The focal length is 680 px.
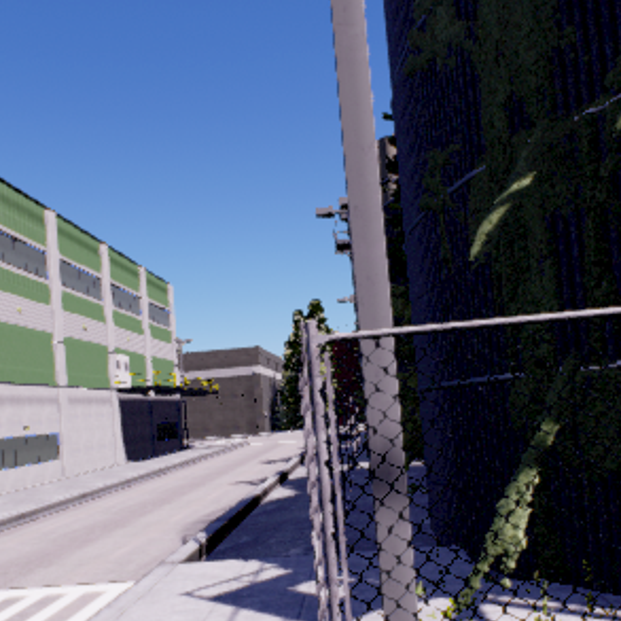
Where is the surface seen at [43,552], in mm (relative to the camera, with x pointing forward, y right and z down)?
(15441, -6310, 5753)

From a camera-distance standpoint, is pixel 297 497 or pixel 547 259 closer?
pixel 547 259

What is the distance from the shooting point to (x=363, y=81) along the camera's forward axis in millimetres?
3758

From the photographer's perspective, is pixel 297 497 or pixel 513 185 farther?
pixel 297 497

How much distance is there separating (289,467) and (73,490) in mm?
10294

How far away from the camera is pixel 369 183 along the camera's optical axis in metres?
3.68

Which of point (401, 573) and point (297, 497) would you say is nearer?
point (401, 573)

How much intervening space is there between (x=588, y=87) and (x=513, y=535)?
5484mm

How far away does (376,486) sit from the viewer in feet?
11.3

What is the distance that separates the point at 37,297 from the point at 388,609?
36217mm

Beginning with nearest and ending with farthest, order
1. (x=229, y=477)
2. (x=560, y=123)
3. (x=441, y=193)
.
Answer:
1. (x=560, y=123)
2. (x=441, y=193)
3. (x=229, y=477)

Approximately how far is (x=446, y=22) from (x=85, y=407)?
35115mm

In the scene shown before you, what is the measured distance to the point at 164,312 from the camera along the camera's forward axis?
199 ft

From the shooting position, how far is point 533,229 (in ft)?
30.2

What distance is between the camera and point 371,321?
357cm

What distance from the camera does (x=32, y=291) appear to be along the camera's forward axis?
118ft

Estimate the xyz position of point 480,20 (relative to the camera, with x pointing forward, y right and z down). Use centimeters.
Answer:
(1029, 244, -411)

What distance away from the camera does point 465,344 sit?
1089cm

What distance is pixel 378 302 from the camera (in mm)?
3585

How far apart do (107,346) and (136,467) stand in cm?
877

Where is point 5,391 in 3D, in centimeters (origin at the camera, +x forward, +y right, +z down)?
(3174, -1445, 395)

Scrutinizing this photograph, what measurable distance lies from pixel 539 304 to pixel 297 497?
1415 centimetres

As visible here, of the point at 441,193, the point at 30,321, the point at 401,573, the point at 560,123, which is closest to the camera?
the point at 401,573
